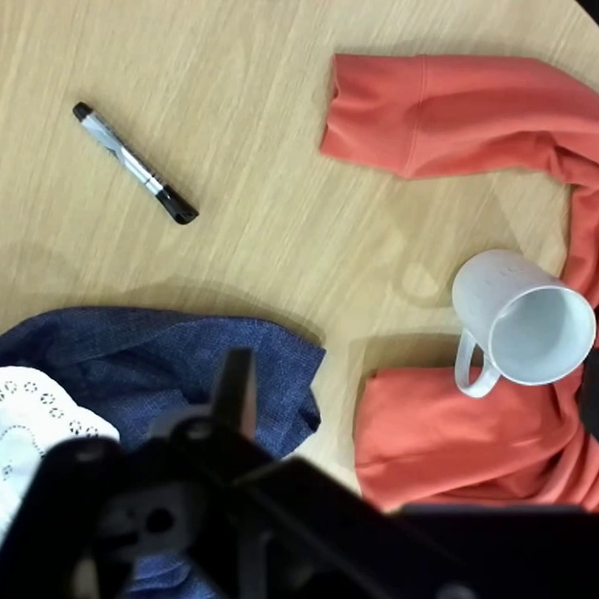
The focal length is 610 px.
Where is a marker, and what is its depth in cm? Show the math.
Position in the image: (132, 162)
Edges: (75, 105), (191, 221)
Size in the image = √((191 − 75)² + (221 − 105)²) = 164 px
Actual size ≈ 13.9 cm
Depth = focal length × actual size ÷ size in the image = 610 × 13.9 ÷ 164 = 51.7 cm
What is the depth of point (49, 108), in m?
0.540
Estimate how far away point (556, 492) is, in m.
0.623
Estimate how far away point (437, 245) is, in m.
0.611
